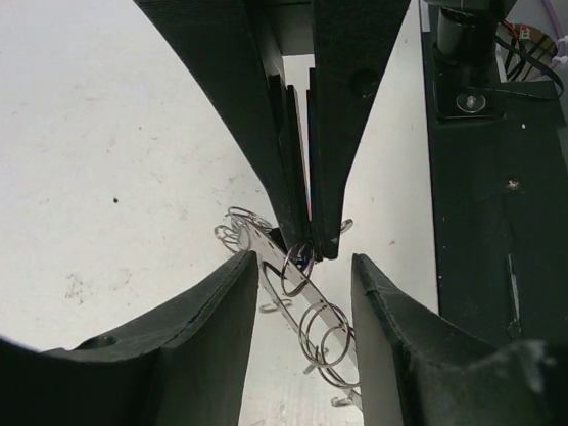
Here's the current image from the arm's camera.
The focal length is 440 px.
How far back from the lens is the spot at [392, 6]?
Answer: 9.1 centimeters.
Which is closer: the spot at [189, 417], the spot at [35, 252]?
Answer: The spot at [189, 417].
Please verify whether the lens is less than 81 centimeters from the spot at [395, 91].
Answer: Yes.
Work out how far the spot at [140, 148] is from the camera's viewpoint.
Answer: 53.2 centimeters.
Could you work out the distance between the spot at [189, 417] and the spot at [392, 6]?
Answer: 8.8 centimeters.
